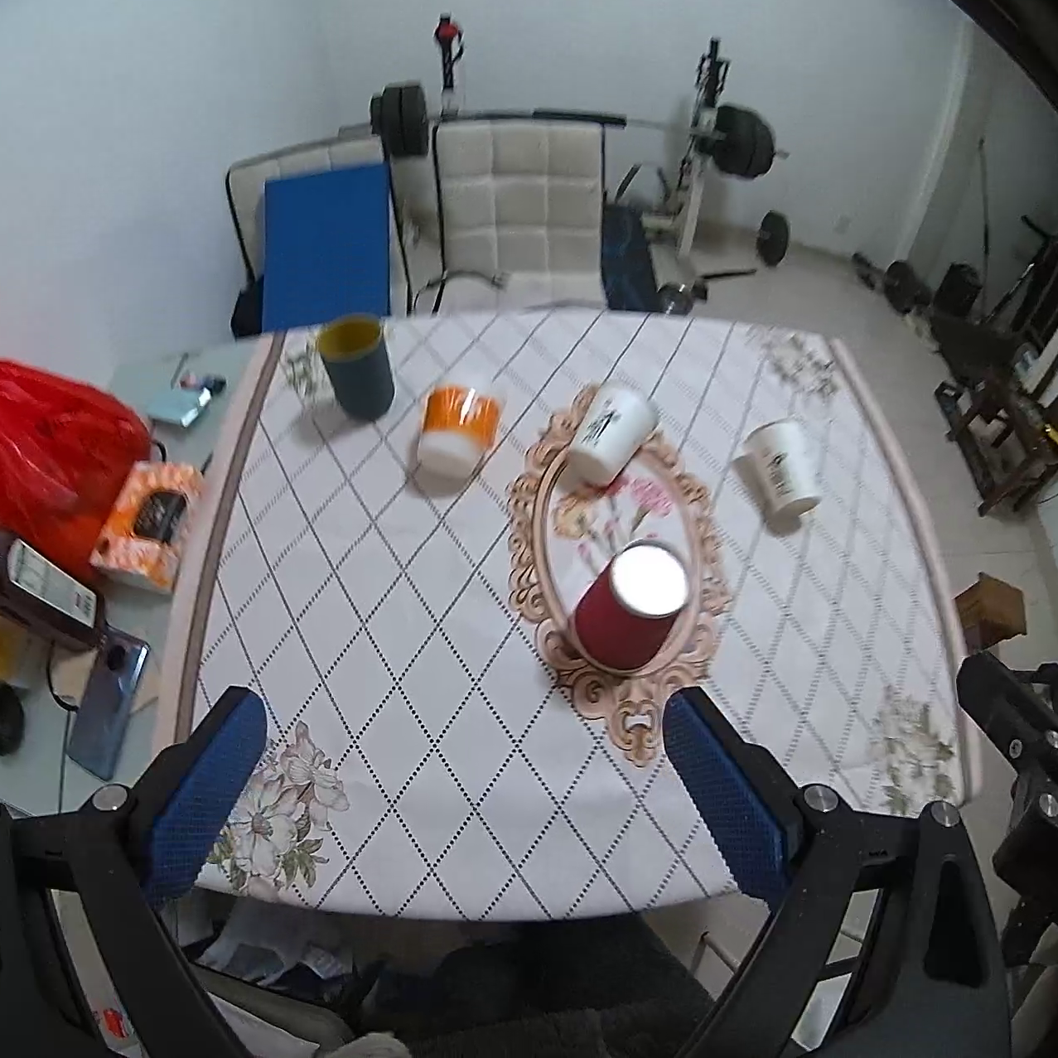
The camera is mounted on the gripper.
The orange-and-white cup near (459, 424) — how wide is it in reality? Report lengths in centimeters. approximately 7 cm
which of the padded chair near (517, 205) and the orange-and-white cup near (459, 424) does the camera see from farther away the padded chair
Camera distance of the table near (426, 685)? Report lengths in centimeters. approximately 43 cm
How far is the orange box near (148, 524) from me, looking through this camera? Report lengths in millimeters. approximately 471 mm
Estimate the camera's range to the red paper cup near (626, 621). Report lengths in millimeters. approximately 355 mm
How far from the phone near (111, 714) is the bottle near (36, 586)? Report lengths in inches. approximately 6 in
